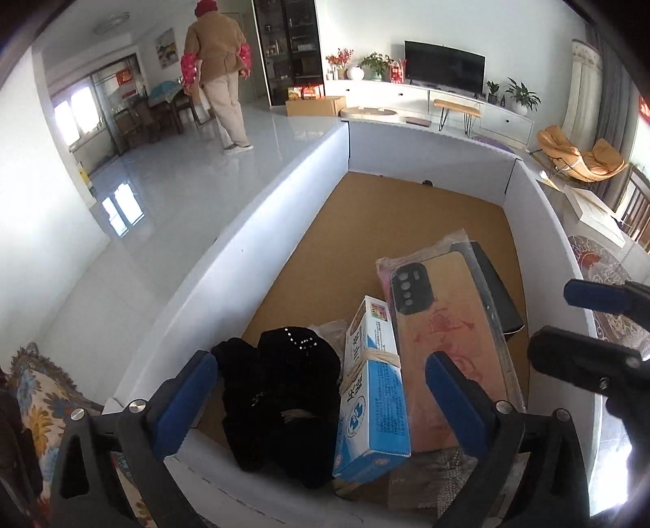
the spot at (419, 108) z distance from camera	2.04 m
front-most of the spot at (166, 216), the spot at (511, 253)	the spot at (511, 253)
deeper object, the spot at (146, 202) vs the spot at (284, 126)	the spot at (284, 126)
farther object (the spot at (379, 118) | the spot at (185, 191))	the spot at (379, 118)
point-to-point distance the spot at (511, 253)–the spot at (185, 191)	2.05 m
the spot at (146, 202)–the spot at (166, 216) distance	0.51 m
direct distance the spot at (284, 126)–the spot at (419, 108)	1.48 m
